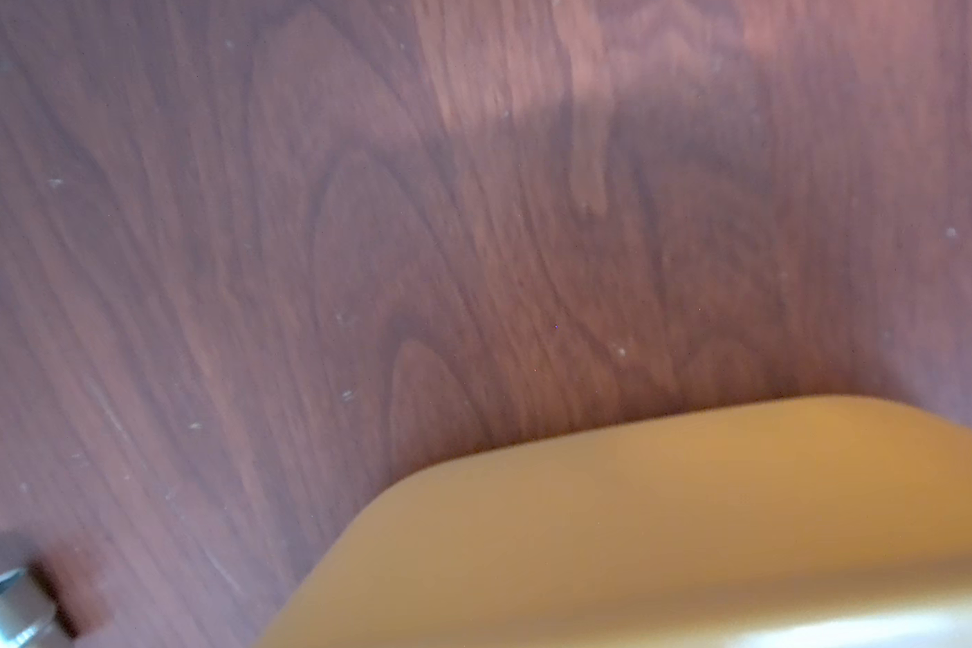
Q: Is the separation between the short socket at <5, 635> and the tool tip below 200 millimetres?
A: yes
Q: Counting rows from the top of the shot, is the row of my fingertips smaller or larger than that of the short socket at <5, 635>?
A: smaller
